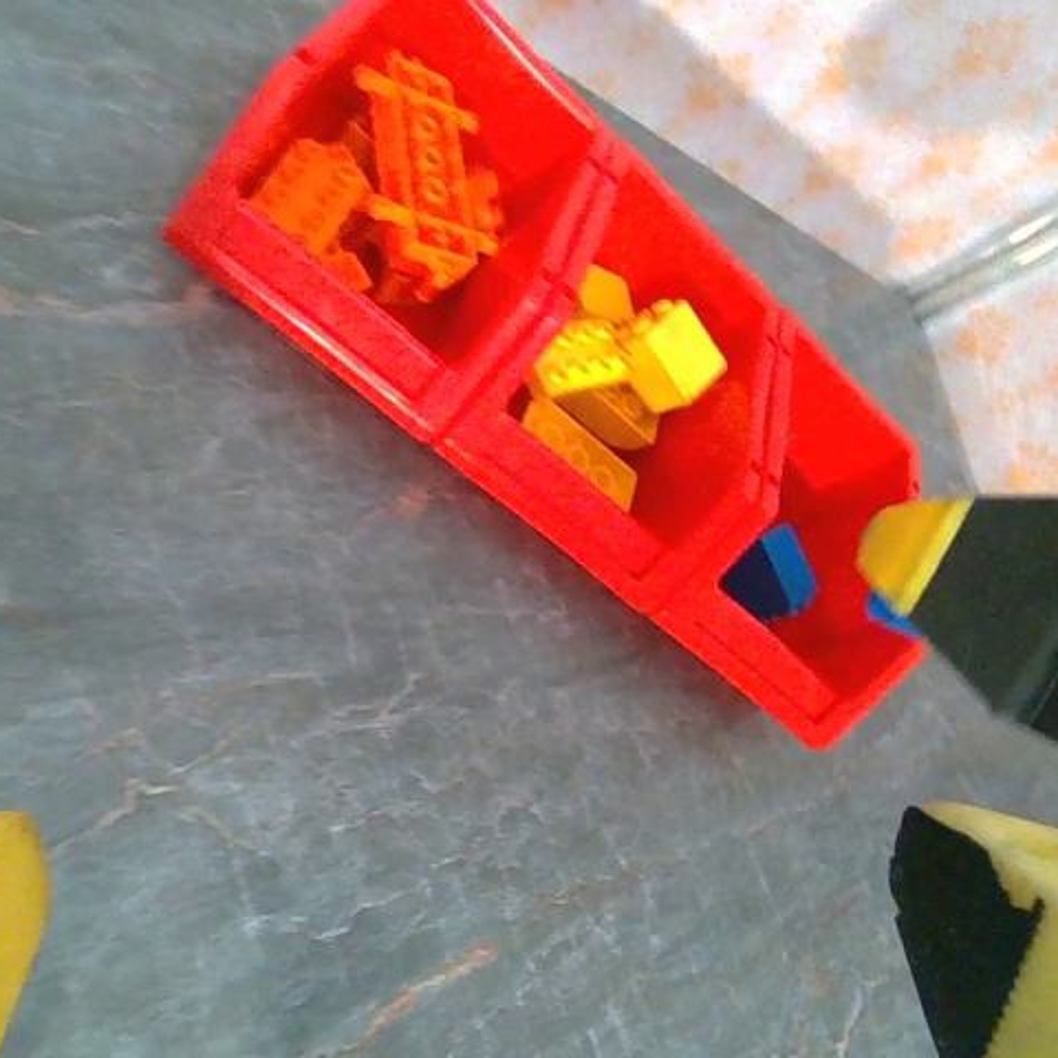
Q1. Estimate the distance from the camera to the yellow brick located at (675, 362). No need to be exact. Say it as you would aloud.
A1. forty centimetres

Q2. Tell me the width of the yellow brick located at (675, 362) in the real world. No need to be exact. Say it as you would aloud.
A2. four centimetres

